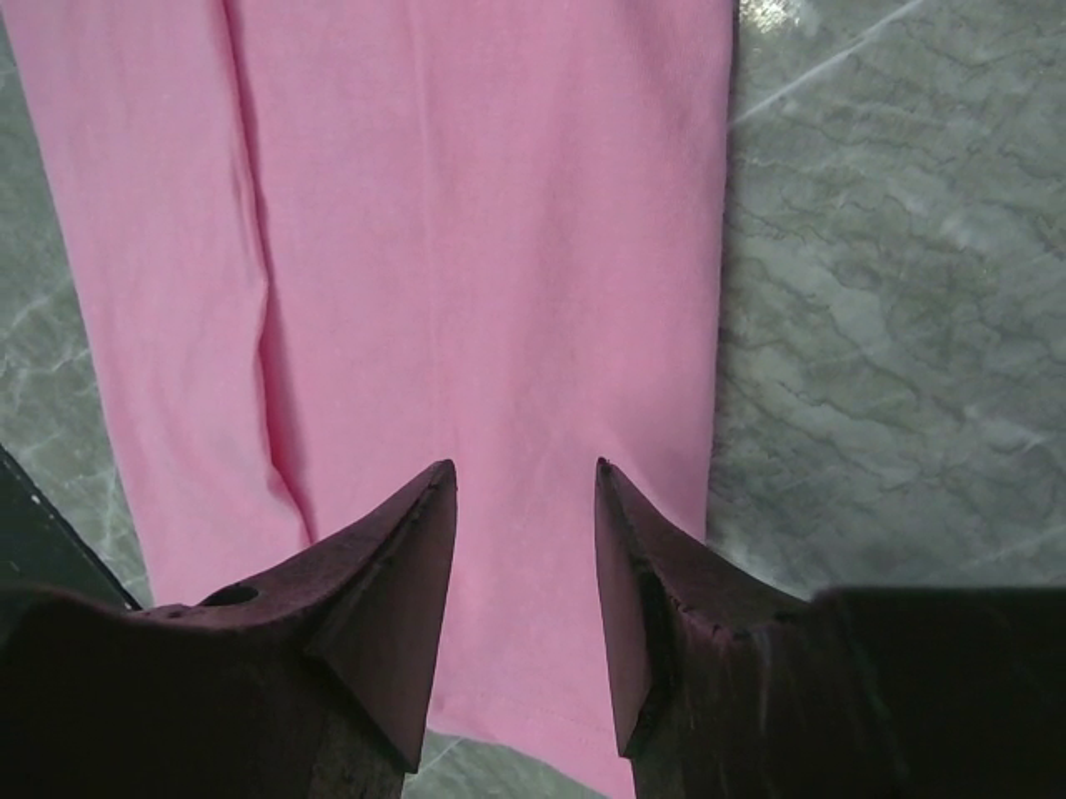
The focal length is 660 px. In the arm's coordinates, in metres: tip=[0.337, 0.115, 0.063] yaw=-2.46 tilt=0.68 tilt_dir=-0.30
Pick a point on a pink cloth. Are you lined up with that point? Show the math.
Pink cloth: at (383, 240)
Spot straight below the gripper: (591, 417)
Error right in the image: about -0.072 m
Error up in the image: about 0.046 m
Image right, in the arm's axes = (cos(yaw), sin(yaw)) = (cos(-2.46), sin(-2.46)) = (-0.777, -0.630)
Image up, in the arm's axes = (-sin(yaw), cos(yaw)) = (0.630, -0.777)
Move = error right * image right + error up * image up = -0.072 * (-0.777, -0.630) + 0.046 * (0.630, -0.777) = (0.085, 0.010) m
New position = tip + move = (0.337, 0.115) + (0.085, 0.010) = (0.422, 0.125) m
Distance to move = sqrt(0.085^2 + 0.010^2) = 0.086 m
Lined up (within 0.02 m)? 0.086 >= 0.02, so no
